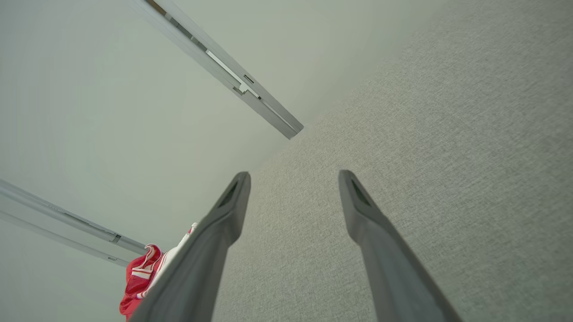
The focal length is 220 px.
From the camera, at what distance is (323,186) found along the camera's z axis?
0.285 metres

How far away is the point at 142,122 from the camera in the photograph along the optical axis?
0.756 meters

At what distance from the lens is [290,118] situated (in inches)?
30.27

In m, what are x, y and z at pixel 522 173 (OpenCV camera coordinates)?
(0.162, 0.009, 0.145)

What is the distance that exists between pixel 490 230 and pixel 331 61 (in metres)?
0.626

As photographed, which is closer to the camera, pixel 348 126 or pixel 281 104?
pixel 348 126

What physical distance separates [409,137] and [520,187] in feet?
0.337

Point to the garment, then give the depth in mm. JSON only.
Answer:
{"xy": [143, 277], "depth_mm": 465}

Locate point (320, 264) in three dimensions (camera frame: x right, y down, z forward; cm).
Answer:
(3.4, 10.5, 22.1)

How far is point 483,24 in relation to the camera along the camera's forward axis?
0.830ft

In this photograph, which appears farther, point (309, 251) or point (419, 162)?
point (309, 251)

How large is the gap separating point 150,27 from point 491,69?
2.475 ft

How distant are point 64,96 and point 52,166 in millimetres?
341

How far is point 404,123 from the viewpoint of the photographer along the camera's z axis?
24.9cm

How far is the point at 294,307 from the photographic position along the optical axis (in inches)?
8.45

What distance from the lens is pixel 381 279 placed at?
0.065 m

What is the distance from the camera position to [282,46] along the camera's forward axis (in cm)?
63.7

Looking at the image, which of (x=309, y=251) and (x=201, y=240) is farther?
(x=309, y=251)
